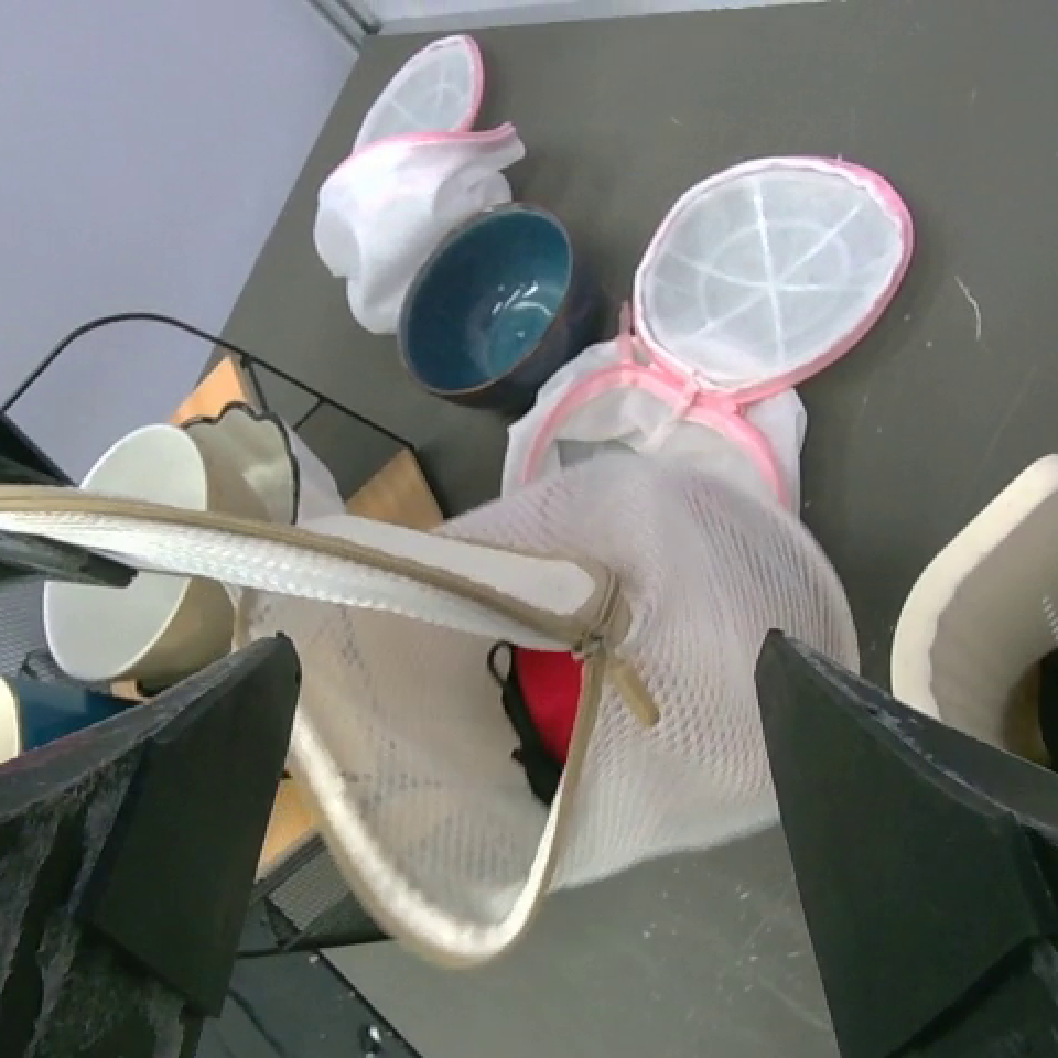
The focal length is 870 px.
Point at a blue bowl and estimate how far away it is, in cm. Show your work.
Position in the image: (497, 309)
Edge pixels: (422, 387), (567, 233)
Span in pixels = √((567 - 422)² + (387 - 233)²) = 212 px
Physical span ≈ 13.6 cm
Distance = focal length × physical span / span in pixels = 870 × 13.6 / 212 = 55.8 cm
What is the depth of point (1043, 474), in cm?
22.6
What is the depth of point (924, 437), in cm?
44.2
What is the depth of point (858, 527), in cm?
44.8
